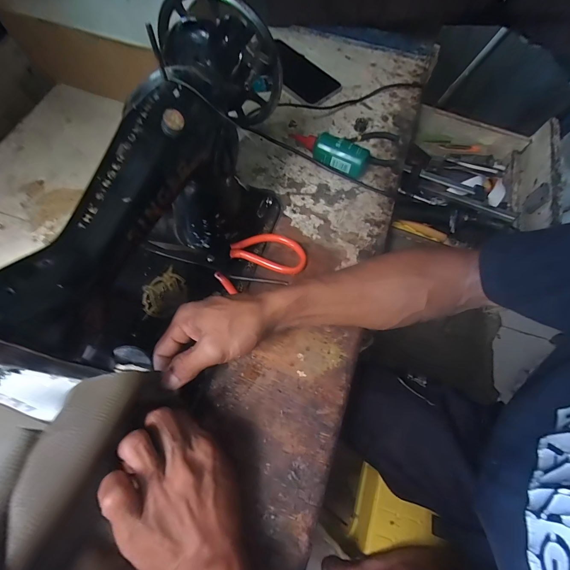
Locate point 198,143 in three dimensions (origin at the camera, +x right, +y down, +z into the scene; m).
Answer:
(-0.075, -0.123, 0.265)

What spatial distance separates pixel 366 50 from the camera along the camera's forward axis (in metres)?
0.564

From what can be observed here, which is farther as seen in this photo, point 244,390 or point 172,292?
point 172,292

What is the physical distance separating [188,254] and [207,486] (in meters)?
0.259

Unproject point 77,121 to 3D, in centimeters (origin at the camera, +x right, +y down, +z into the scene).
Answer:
(-31.6, -24.9, 46.2)

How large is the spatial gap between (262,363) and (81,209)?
22.6cm

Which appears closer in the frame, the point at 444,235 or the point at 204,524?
the point at 204,524

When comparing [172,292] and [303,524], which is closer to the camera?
[303,524]

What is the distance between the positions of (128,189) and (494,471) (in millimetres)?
403

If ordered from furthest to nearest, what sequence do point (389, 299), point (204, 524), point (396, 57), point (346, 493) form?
point (346, 493)
point (396, 57)
point (389, 299)
point (204, 524)

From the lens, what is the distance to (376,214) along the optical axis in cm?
42.8

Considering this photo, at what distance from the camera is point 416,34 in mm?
638

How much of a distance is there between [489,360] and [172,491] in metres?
1.191

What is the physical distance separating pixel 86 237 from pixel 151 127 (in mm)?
98

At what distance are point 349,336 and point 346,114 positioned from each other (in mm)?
372

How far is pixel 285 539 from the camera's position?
281 mm

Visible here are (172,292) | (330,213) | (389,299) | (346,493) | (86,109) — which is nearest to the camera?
(389,299)

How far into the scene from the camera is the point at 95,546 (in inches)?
8.44

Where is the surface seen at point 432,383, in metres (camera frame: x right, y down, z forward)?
(0.243, 0.163, 0.500)

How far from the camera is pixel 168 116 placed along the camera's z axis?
0.228 metres

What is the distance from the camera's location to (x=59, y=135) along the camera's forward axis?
0.455 meters

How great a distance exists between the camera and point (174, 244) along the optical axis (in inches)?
15.72

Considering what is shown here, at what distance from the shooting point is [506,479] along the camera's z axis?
25.6 centimetres
